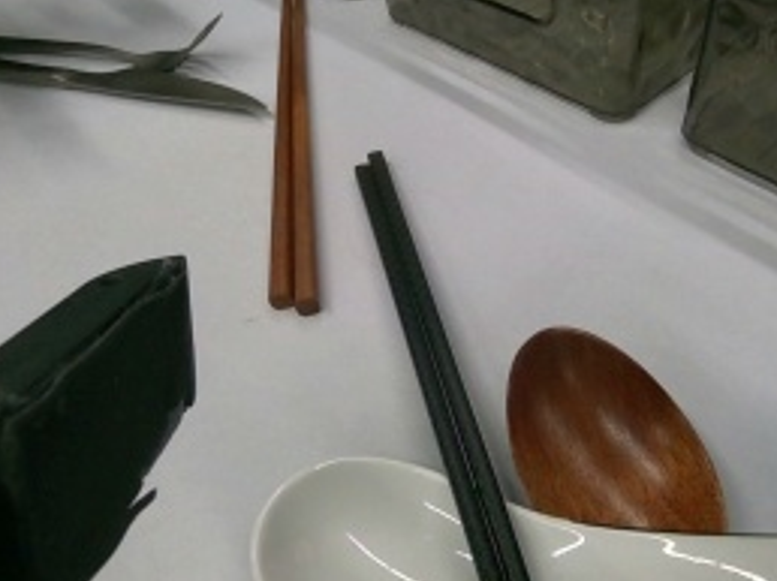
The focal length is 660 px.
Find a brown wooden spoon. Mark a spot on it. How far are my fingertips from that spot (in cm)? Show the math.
Where the fingertips would meet: at (478, 270), depth ~ 11.2 cm
Brown wooden spoon: at (615, 471), depth ~ 14.8 cm
Forward = object depth - fingertip depth = 14.8 - 11.2 = 3.6 cm
Right of the fingertips ~ 3.4 cm
Down from the fingertips ~ 4.8 cm
Total distance = sqrt(forward**2 + right**2 + down**2) = sqrt(3.6**2 + 3.4**2 + 4.8**2) = 6.9 cm
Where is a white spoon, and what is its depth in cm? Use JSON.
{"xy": [359, 531], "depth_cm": 14.3}
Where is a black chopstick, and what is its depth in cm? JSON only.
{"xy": [474, 483], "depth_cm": 14.8}
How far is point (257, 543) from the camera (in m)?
0.14
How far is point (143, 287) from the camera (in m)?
0.07
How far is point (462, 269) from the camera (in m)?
0.21
